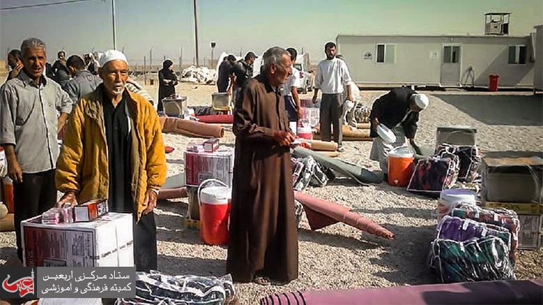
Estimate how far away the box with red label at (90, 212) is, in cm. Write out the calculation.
Opposite edges: (73, 214), (108, 207)
Real size ≈ 21.0 cm
Size in the image = √((108 - 73)² + (214 - 207)²) = 36 px
Focal length ≈ 570 px
Distance = focal length · real size / size in the image = 570 · 21.0 / 36 = 332.5 cm
